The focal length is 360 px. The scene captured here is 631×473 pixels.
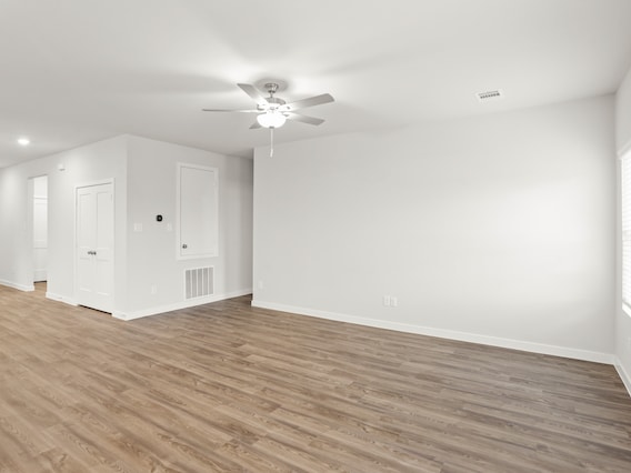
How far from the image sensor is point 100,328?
479cm

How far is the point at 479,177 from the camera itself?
4321mm

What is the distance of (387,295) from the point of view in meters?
4.94

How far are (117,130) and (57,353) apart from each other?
2.95 metres

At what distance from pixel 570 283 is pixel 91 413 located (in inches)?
178

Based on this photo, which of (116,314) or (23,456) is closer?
(23,456)

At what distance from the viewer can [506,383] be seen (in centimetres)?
320

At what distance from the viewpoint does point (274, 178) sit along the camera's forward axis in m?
5.95

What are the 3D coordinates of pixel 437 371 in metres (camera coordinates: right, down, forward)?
(1.15, 1.28, 3.46)

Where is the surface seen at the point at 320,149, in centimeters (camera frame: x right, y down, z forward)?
(7, -132, 548)

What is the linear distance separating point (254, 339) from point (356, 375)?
1.53 metres

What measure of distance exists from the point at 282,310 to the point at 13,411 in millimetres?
3653

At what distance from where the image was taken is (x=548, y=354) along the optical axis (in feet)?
12.8

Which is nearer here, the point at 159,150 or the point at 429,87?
the point at 429,87

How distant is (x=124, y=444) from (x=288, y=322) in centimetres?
307

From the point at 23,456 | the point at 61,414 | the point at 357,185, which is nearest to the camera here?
the point at 23,456

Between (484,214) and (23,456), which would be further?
(484,214)

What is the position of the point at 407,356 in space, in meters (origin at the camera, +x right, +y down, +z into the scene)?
(0.96, 1.27, 3.84)

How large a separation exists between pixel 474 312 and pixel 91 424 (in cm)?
393

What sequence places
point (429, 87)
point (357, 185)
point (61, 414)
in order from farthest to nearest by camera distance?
point (357, 185) > point (429, 87) > point (61, 414)

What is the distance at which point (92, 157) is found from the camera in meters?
5.76

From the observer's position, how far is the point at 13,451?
2.16 metres

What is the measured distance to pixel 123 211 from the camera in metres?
5.23
